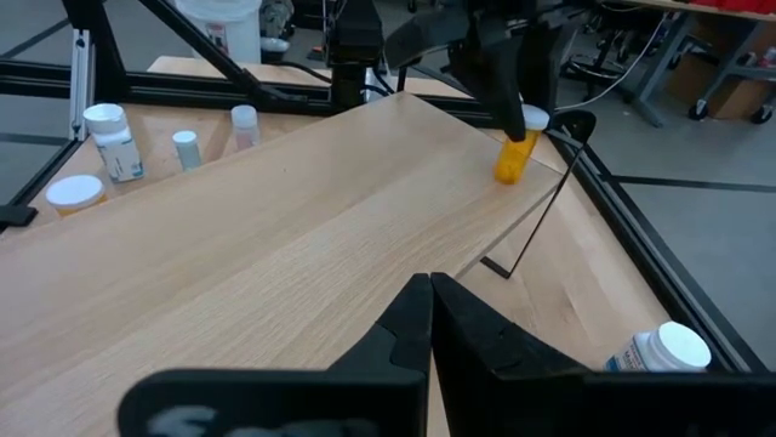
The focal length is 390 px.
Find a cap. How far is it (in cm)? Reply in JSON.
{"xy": [74, 192], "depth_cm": 36.8}
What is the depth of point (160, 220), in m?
0.25
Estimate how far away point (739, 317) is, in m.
1.58
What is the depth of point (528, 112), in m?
0.29
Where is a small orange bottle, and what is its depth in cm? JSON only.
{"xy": [515, 151], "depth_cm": 31.0}
